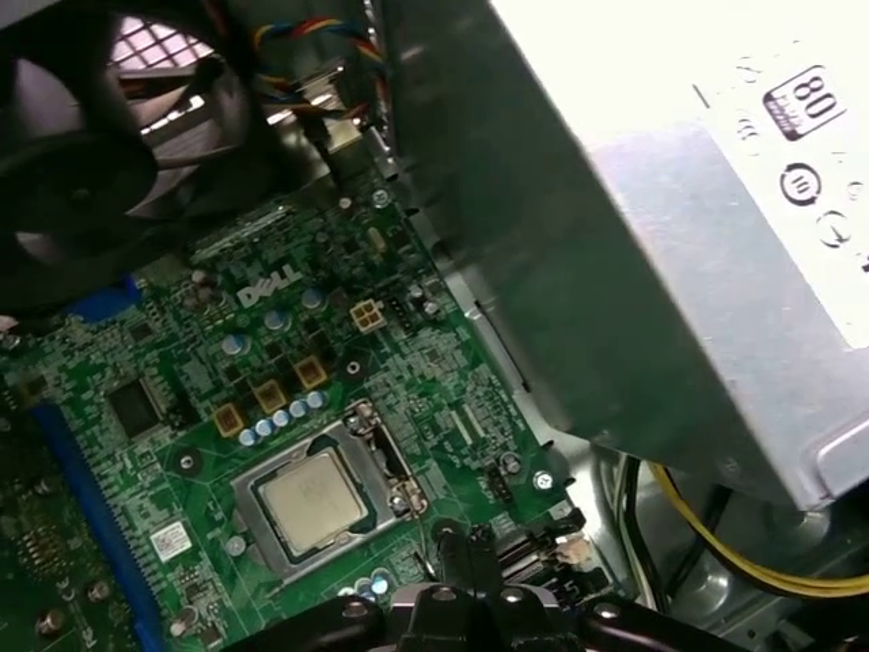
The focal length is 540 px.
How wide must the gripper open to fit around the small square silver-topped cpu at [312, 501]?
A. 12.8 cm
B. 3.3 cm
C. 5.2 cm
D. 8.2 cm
B. 3.3 cm

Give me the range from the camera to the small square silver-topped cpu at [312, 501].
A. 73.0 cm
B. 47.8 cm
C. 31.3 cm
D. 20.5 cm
D. 20.5 cm

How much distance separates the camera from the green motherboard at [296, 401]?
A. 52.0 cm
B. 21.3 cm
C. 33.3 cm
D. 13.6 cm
B. 21.3 cm

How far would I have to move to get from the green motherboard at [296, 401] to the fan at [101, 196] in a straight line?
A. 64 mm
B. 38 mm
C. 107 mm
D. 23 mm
C. 107 mm

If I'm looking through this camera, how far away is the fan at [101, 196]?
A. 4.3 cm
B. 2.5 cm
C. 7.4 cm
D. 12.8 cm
D. 12.8 cm

